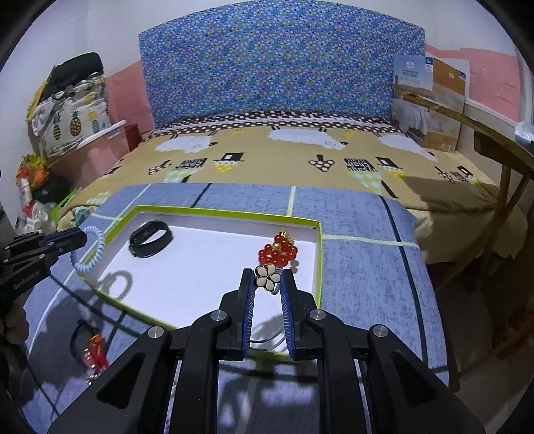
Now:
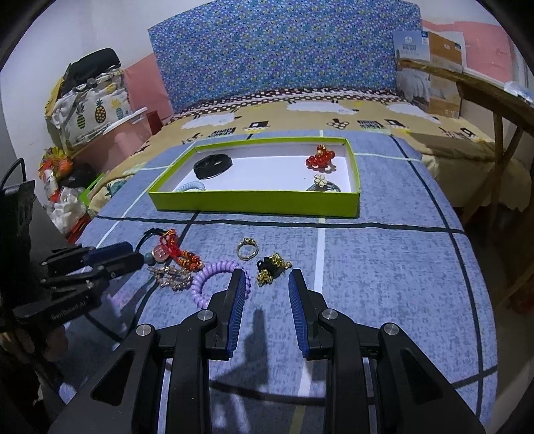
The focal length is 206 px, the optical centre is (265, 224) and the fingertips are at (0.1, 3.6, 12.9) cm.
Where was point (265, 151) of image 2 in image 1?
[215, 224]
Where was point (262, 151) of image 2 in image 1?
[212, 225]
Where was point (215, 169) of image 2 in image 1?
[152, 246]
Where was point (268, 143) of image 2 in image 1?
[220, 216]
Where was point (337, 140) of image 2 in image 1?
[307, 222]
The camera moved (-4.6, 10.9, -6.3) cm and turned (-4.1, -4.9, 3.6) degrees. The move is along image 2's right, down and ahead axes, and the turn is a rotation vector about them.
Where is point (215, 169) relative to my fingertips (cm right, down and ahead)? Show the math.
Match in image 1: (152, 246)
Lens distortion: too large to triangulate
Depth by eye ≈ 31.4 cm
Right of the camera ≈ -7.9 cm
Down from the camera ≈ -8.8 cm
From the fingertips = (right, down, depth) − fingertips = (-7.9, -8.8, 31.4) − (0.1, 3.6, 12.9) = (-8.0, -12.4, 18.5) cm
Would closing now pinch that exact spot? no
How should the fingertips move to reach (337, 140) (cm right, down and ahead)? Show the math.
Match in image 1: (307, 222)
Lens distortion: too large to triangulate
Depth by eye ≈ 28.9 cm
Right of the camera ≈ 11.3 cm
Down from the camera ≈ -13.2 cm
From the fingertips = (right, down, depth) − fingertips = (11.3, -13.2, 28.9) − (0.1, 3.6, 12.9) = (11.2, -16.8, 16.0) cm
Would closing now pinch that exact spot? no
